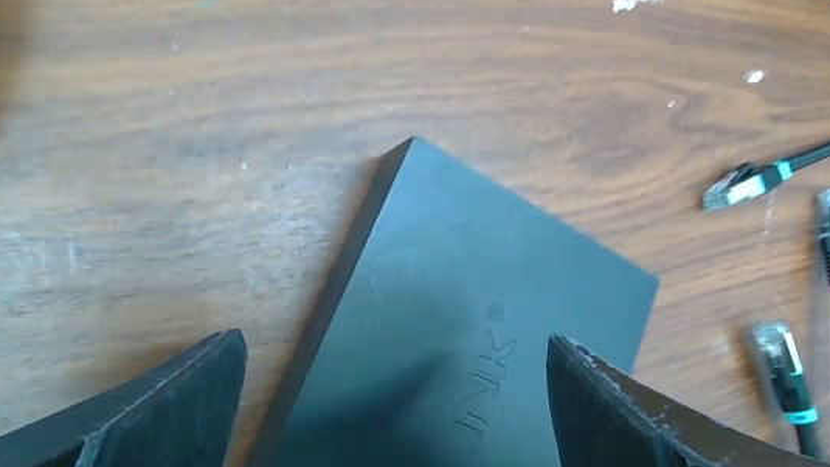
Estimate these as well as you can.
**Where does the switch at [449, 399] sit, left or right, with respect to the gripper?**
right

